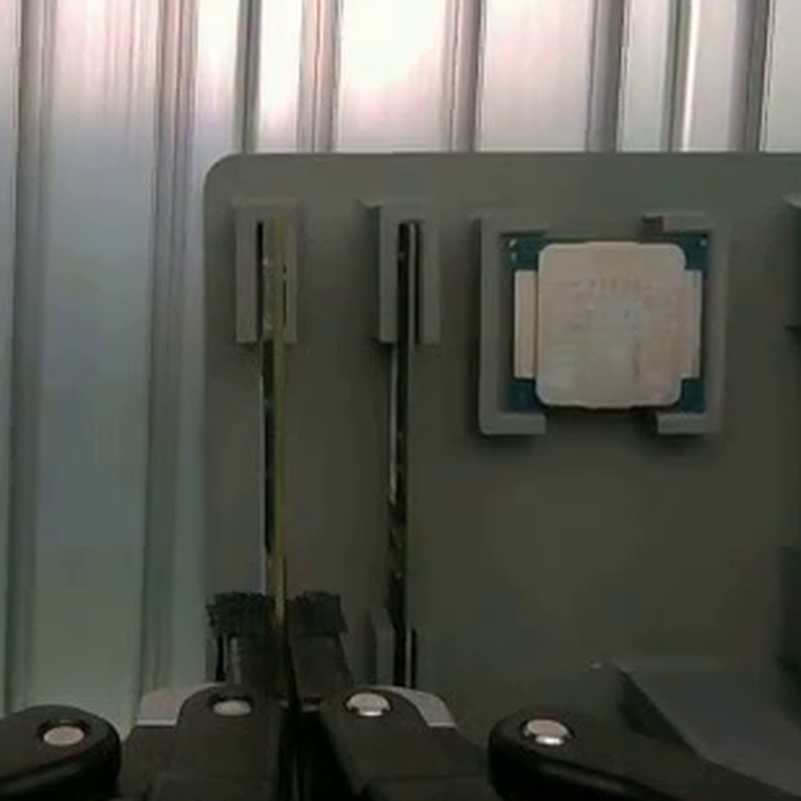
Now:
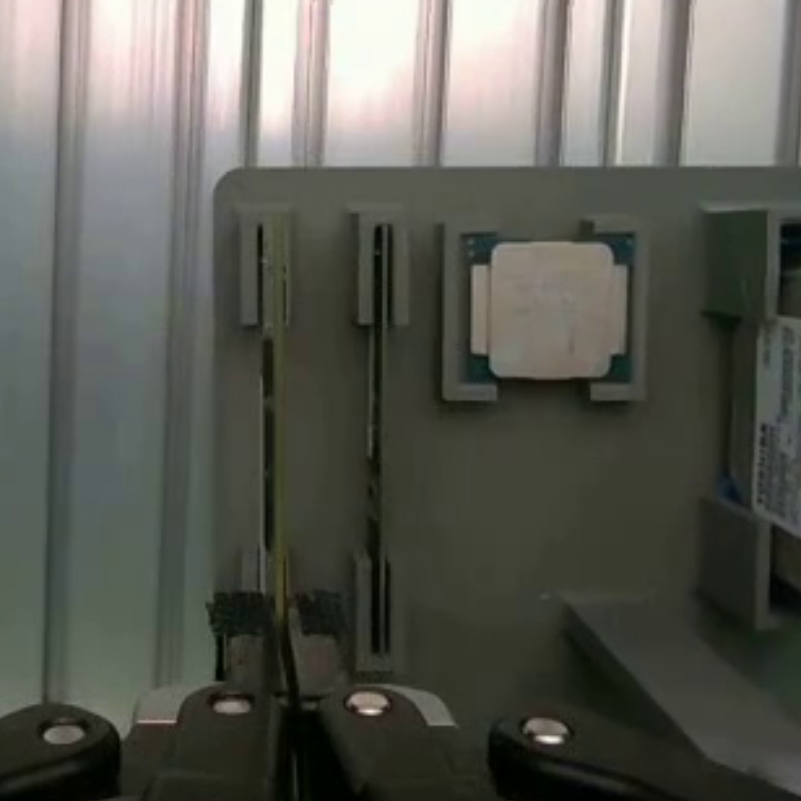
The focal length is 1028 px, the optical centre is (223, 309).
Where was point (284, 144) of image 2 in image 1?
[288, 126]
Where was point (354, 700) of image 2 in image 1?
on the gripper
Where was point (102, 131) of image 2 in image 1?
[72, 111]
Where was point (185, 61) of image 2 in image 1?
[171, 28]
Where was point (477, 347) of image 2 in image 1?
[521, 369]
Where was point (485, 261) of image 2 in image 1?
[530, 266]
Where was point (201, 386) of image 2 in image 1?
[190, 413]
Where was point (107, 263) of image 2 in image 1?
[78, 268]
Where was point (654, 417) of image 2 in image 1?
[729, 452]
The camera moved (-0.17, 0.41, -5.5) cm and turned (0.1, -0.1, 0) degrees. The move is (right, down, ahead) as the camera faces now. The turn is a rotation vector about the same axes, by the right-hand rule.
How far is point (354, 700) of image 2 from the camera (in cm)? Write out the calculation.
Match in image 1: it moves with the camera, so can't triangulate
Depth by eye ~ 11.2 cm
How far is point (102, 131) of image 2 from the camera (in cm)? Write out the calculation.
Match in image 1: (72, 111)
Lens distortion: small
With the camera's turn undone = (72, 111) rotated by (-0.1, 0.1, 0) degrees = (74, 113)
Parallax in x = 74 - 102 = -28 px
Pixels from centre = 74 - 223 = -149 px
Depth = (focal length * move right - pixels from centre * move ahead) / parallax = (1028 * (-0.17) - (-149) * (-5.5)) / (-28) = (-174.76 - 819.5) / (-28) = -994.26 / (-28) = 35.5 cm
